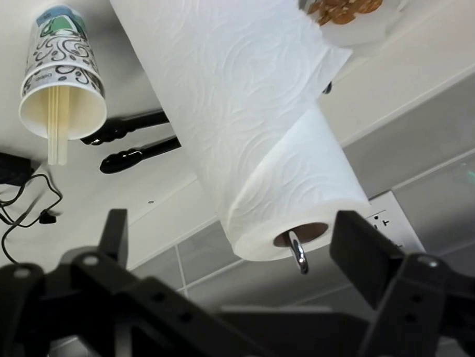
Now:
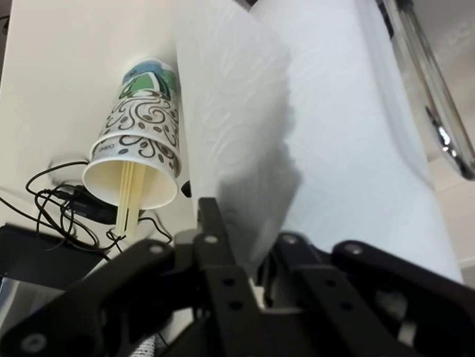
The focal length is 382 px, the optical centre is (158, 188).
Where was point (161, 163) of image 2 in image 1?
[95, 90]
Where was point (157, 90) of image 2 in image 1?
[76, 30]
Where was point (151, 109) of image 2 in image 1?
[76, 45]
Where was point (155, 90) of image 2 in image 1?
[74, 30]
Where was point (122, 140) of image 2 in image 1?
[58, 69]
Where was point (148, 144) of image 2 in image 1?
[81, 74]
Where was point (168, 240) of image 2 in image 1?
[58, 199]
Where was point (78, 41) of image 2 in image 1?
out of view
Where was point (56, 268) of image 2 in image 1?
out of view
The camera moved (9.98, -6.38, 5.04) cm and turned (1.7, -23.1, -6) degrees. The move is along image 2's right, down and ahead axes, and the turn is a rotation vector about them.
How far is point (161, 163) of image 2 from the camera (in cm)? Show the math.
Match in image 1: (95, 90)
Lens distortion: small
With the camera's turn undone = (95, 90) rotated by (-1.7, 23.1, 6) degrees = (261, 102)
Parallax in x = 261 - 161 = 100 px
Pixels from centre = 261 - 158 = 103 px
Depth = (focal length * move right - pixels from centre * move ahead) / parallax = (382 * 9.98 - 103 * 5.04) / 100 = (3812.36 - 519.12) / 100 = 3293.24 / 100 = 32.9 cm
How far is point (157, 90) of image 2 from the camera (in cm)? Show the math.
Match in image 1: (76, 30)
Lens distortion: small
With the camera's turn undone = (76, 30) rotated by (-1.7, 23.1, 6) degrees = (248, 43)
Parallax in x = 248 - 157 = 91 px
Pixels from centre = 248 - 158 = 90 px
Depth = (focal length * move right - pixels from centre * move ahead) / parallax = (382 * 9.98 - 90 * 5.04) / 91 = (3812.36 - 453.6) / 91 = 3358.76 / 91 = 36.9 cm
